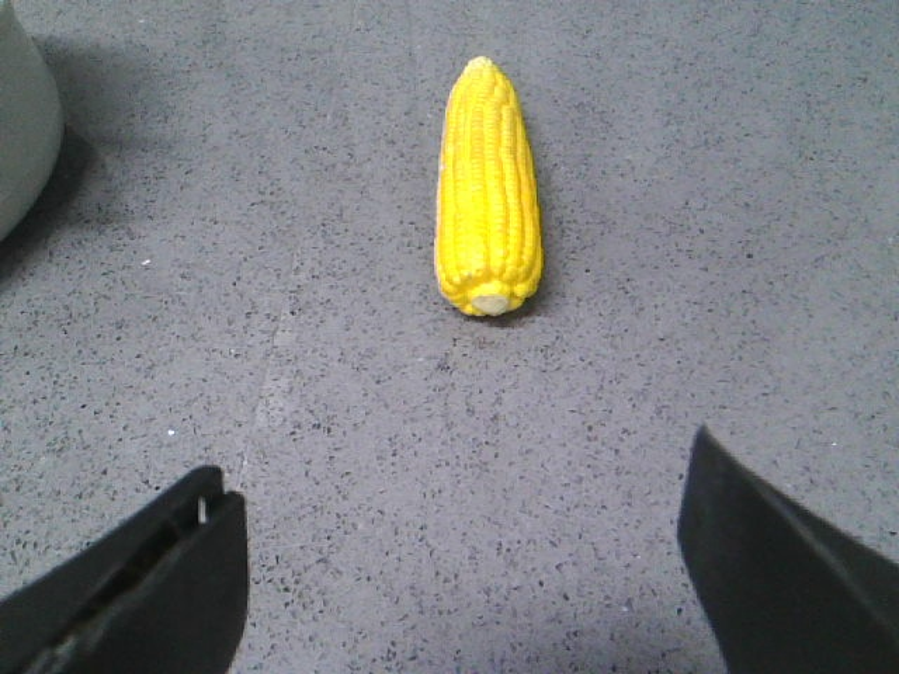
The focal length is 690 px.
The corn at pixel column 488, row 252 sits 20.4 centimeters from the gripper's fingertips.
